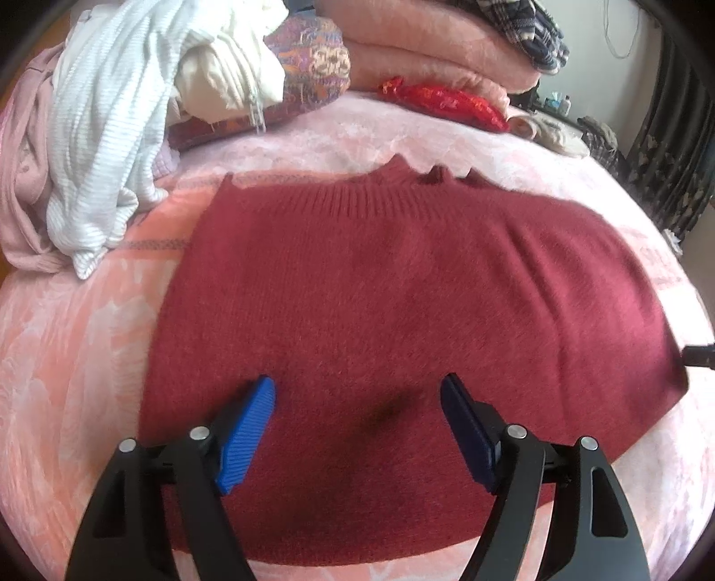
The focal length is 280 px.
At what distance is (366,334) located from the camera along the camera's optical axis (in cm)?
14.4

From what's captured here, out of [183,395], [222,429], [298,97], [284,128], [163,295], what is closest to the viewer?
[222,429]

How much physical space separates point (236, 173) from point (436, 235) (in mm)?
241

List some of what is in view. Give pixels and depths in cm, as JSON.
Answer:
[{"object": "dark red knitted sweater", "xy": [402, 313], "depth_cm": 15.2}, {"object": "red pouch", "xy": [443, 101], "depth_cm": 43.4}]

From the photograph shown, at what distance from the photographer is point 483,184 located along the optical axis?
26.9cm

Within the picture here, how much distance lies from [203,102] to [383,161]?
0.230 meters

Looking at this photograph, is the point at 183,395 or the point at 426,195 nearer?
the point at 183,395

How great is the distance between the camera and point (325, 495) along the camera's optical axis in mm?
102

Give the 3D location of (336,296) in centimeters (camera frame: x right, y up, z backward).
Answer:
(-1.1, 0.5, -15.4)

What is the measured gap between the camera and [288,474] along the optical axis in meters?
0.107

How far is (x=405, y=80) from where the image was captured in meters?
0.485

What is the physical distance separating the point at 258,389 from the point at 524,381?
14.2cm

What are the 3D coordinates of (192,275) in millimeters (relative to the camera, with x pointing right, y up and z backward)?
(-108, 20, -157)

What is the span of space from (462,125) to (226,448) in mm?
595

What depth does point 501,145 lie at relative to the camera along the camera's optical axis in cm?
39.0

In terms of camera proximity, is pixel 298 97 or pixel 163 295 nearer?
pixel 163 295

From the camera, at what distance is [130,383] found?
5.44 inches

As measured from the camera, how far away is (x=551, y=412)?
12.6 cm
